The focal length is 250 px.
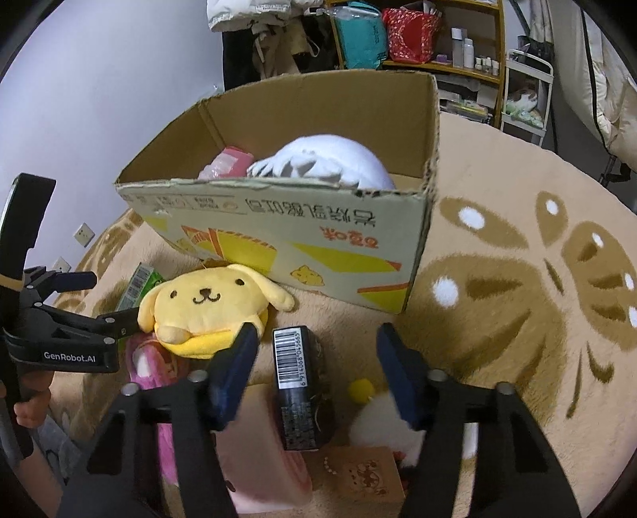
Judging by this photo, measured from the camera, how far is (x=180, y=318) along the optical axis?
0.138m

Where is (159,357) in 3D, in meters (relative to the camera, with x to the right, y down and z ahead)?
(-0.099, 0.058, 0.122)

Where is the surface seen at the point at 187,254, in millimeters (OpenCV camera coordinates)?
(-140, -10, 237)

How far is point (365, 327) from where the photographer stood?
162 millimetres

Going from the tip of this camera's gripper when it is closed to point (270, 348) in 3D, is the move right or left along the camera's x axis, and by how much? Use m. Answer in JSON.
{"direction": "left", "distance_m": 0.035}

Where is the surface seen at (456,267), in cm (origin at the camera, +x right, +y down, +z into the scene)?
(10.6, 0.2, 16.8)

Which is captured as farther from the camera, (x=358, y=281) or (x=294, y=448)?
(x=358, y=281)

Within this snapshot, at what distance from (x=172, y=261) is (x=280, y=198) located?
0.205 meters

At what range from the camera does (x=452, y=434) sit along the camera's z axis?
46 millimetres

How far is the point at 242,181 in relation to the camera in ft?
0.304

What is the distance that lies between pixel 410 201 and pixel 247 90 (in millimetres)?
216

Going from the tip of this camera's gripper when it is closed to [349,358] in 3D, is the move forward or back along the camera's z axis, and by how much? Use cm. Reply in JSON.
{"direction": "forward", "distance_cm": 2.3}

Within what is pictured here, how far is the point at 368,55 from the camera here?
70.4 centimetres

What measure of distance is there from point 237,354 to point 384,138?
20.4 centimetres

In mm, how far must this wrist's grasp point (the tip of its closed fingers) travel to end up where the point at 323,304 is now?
49

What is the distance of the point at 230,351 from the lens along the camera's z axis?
89 millimetres

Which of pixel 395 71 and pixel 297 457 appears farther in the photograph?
pixel 395 71

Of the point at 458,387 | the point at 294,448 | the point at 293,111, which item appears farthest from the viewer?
the point at 293,111

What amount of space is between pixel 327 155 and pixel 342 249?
4.3 cm

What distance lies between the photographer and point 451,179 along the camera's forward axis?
22.4 cm

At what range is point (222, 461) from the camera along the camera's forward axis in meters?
0.082

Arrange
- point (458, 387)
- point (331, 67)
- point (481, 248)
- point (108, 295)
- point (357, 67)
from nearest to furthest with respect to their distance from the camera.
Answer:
point (458, 387) → point (481, 248) → point (108, 295) → point (357, 67) → point (331, 67)

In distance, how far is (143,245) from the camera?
10.51 inches

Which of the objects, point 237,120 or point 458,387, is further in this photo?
point 237,120

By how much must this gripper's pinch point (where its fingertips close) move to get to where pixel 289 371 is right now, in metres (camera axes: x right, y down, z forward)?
(-0.015, 0.016, -0.018)

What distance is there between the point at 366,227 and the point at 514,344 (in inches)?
5.68

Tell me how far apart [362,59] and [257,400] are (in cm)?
111.5
